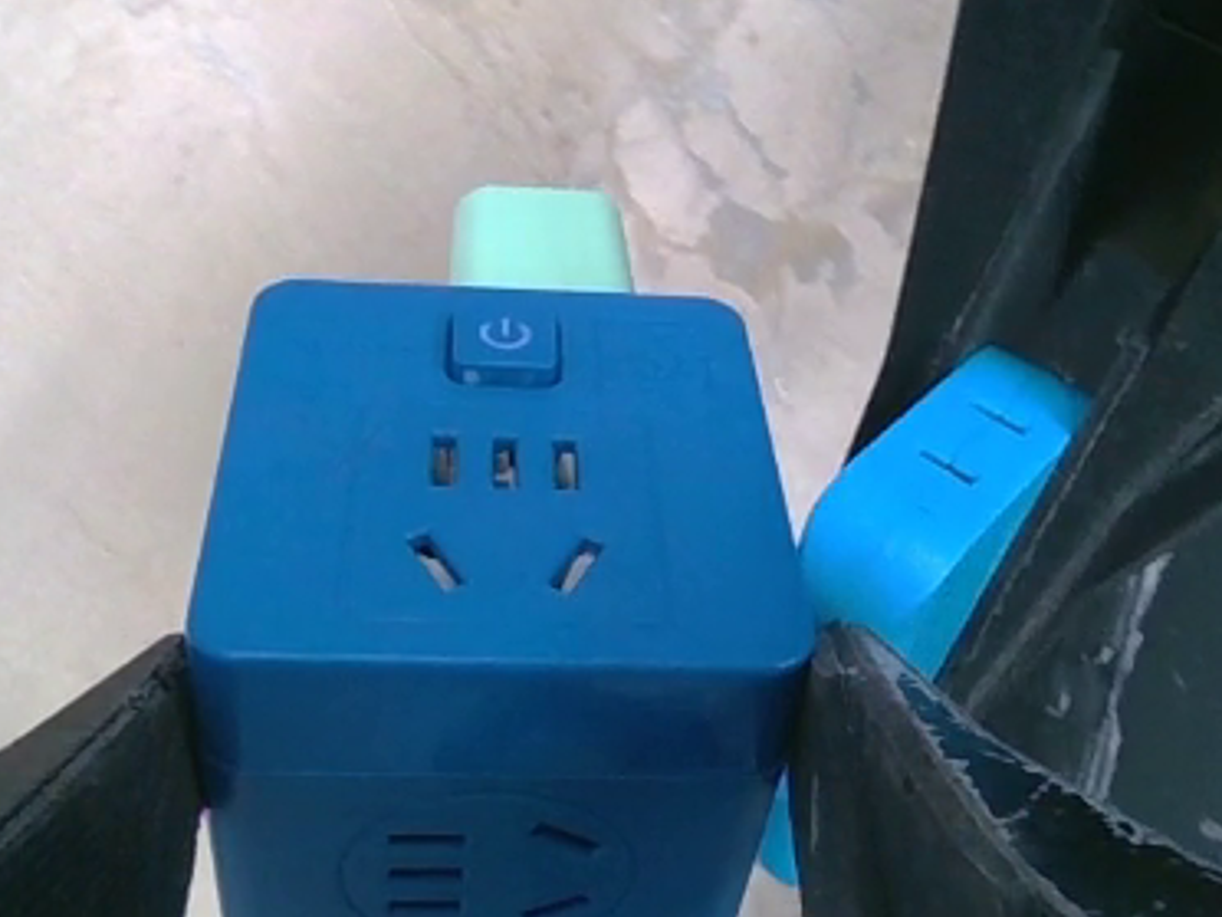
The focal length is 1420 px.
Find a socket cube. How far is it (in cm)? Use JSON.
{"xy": [500, 570], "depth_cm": 13.5}
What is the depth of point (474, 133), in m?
0.382
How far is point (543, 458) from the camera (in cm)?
14.5
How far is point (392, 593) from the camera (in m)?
0.132
